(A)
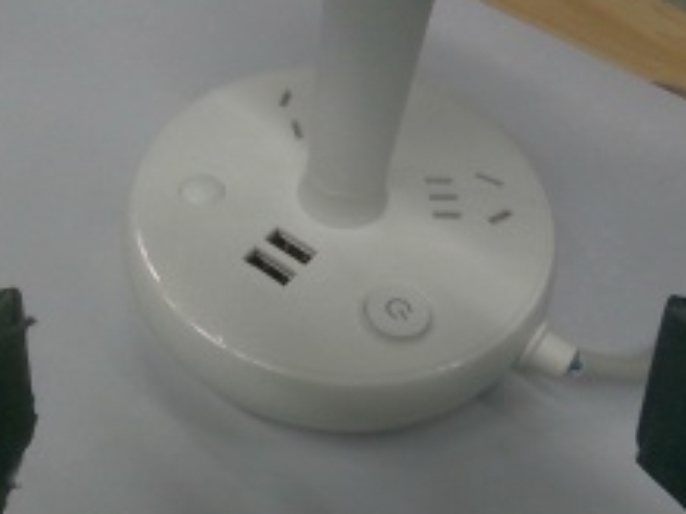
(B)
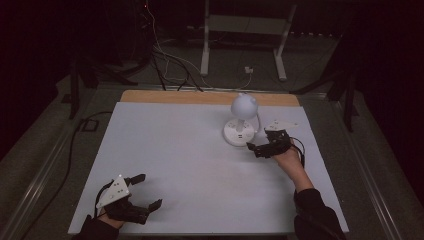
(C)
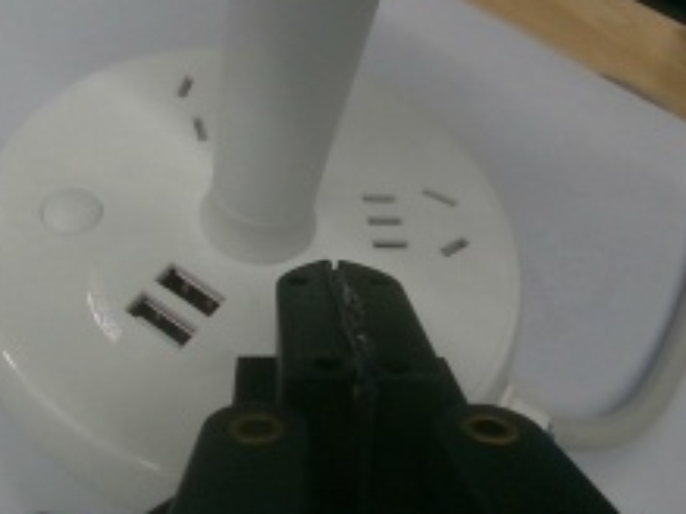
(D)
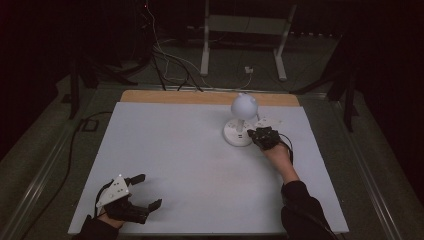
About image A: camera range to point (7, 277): 19.1 cm.
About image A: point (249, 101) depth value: 20.6 cm.
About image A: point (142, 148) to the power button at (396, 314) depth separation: 6.5 cm.
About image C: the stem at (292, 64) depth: 8.9 cm.
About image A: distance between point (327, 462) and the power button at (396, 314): 4.2 cm.
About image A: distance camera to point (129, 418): 17.0 cm.
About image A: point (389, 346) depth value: 16.0 cm.
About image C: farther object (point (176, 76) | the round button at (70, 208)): Point (176, 76).
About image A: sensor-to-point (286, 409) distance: 15.9 cm.
